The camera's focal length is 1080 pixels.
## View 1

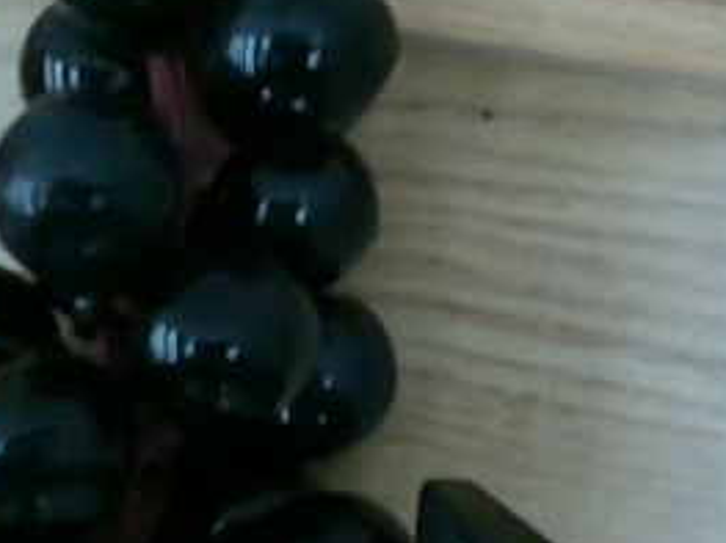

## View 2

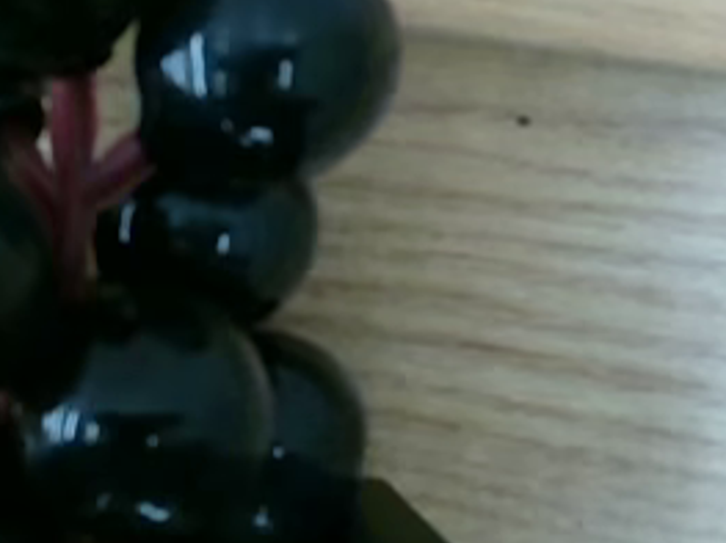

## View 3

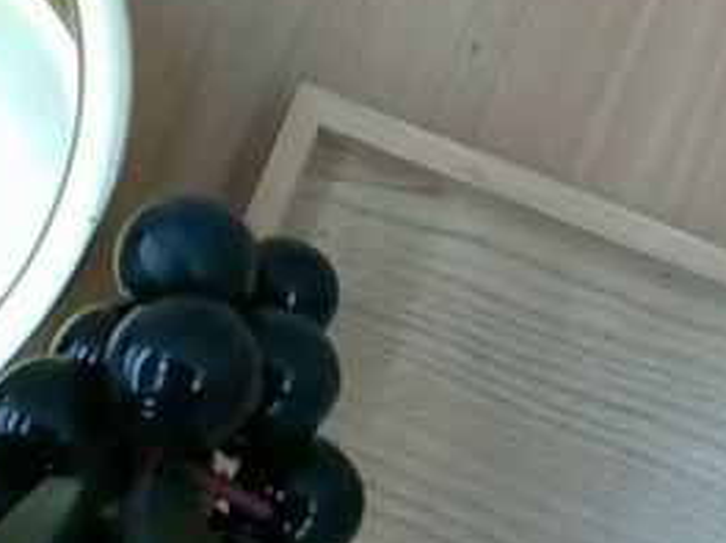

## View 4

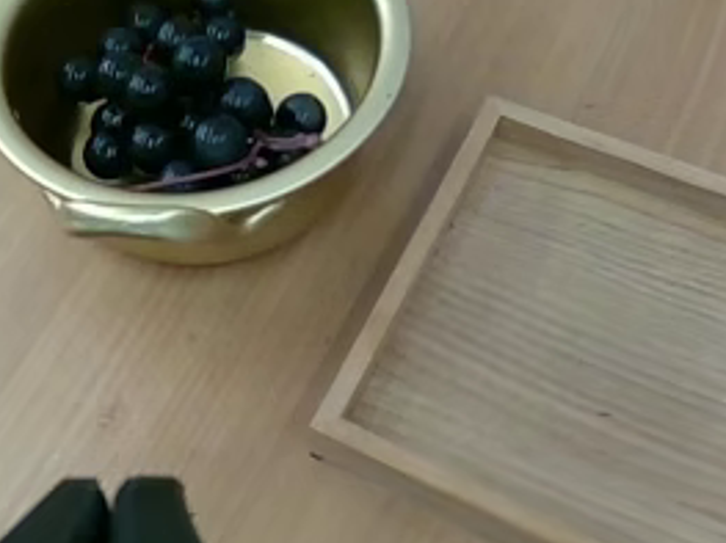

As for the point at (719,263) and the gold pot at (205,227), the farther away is the point at (719,263).
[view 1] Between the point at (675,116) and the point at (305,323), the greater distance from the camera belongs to the point at (675,116).
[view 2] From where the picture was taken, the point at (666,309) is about 0.12 m away.
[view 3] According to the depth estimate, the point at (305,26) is 0.28 m from the camera.
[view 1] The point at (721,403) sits 0.15 m from the camera.
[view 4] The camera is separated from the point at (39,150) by 0.40 m.
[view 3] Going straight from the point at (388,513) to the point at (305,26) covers 0.13 m.
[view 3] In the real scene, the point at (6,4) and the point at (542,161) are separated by 0.15 m, point to point.
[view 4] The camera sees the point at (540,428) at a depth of 0.38 m.
